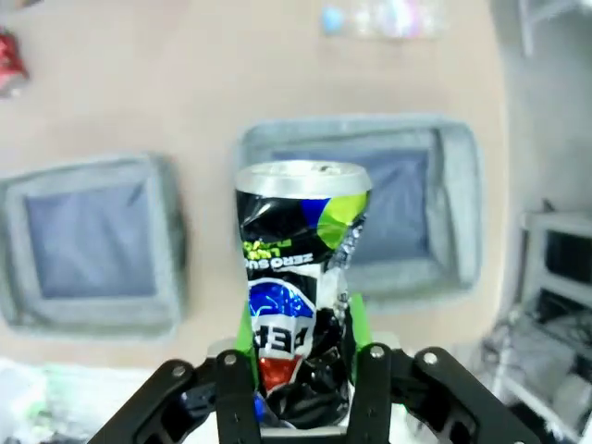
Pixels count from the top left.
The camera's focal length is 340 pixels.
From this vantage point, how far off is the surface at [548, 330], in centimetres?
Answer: Maybe 127.9 centimetres.
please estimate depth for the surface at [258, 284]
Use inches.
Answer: Somewhere near 4.5 inches.
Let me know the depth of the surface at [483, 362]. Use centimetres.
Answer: Depth: 153.4 centimetres.
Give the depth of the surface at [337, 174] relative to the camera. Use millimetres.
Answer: I'd say 105 millimetres.
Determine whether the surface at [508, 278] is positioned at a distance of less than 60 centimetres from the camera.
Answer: No.
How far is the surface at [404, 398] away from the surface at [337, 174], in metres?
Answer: I get 0.078 metres.
